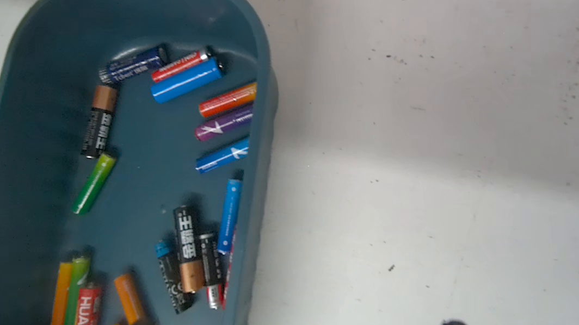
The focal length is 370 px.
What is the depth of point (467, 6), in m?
0.23
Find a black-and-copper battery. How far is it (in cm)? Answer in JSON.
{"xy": [100, 122], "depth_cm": 25.5}
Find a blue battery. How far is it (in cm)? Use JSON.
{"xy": [191, 79], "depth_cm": 24.6}
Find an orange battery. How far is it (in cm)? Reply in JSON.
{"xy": [241, 95], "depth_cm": 23.9}
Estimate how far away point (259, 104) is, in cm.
18.0
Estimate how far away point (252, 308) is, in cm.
22.6
